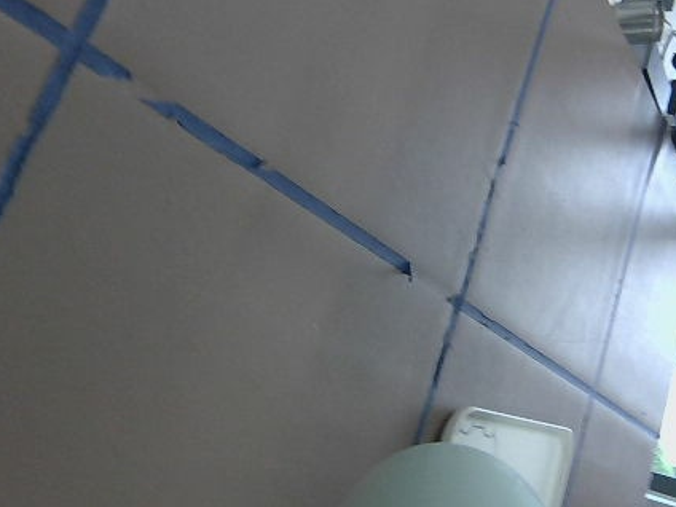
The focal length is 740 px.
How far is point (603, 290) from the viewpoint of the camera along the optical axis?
94.6 centimetres

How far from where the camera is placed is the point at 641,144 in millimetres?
986

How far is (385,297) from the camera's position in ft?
1.91

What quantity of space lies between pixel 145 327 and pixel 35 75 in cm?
14.5

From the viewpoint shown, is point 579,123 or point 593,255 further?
point 593,255

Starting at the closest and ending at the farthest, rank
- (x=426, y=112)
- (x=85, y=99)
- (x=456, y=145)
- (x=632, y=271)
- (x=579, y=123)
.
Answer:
1. (x=85, y=99)
2. (x=426, y=112)
3. (x=456, y=145)
4. (x=579, y=123)
5. (x=632, y=271)

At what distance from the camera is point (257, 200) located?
464 mm

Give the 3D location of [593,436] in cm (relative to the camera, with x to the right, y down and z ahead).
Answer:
(32.7, 23.4, 93.5)

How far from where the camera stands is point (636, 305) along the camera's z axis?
104.0 centimetres

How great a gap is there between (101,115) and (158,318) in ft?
0.38

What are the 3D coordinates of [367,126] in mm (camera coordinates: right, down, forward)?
(21, -92, 535)

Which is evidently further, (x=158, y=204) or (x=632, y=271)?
(x=632, y=271)

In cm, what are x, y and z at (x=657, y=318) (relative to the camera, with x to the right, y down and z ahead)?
(49.3, 10.0, 111.5)

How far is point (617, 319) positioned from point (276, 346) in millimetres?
641

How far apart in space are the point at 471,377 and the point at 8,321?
1.484 feet

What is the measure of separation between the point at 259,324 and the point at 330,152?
0.13m

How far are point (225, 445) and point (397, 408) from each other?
0.605ft

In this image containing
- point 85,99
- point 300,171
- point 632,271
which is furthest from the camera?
point 632,271

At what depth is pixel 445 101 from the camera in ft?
1.96

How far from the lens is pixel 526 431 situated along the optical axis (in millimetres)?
782

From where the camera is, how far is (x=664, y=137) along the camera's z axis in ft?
3.46

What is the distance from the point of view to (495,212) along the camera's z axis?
2.246 ft
